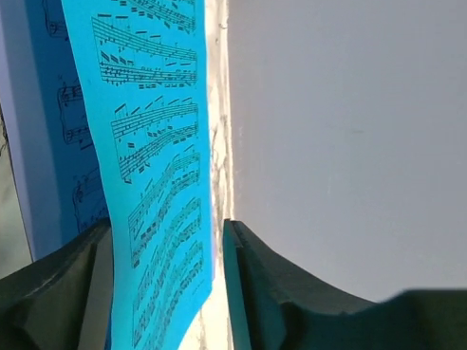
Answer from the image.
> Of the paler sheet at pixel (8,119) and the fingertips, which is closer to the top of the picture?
The paler sheet at pixel (8,119).
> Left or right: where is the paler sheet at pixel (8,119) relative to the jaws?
Left.
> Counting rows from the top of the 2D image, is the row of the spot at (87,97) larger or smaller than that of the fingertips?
Smaller.
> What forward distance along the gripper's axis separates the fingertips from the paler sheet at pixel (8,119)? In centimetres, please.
2.3 centimetres.
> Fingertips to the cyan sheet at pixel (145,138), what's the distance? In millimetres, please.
79 millimetres.
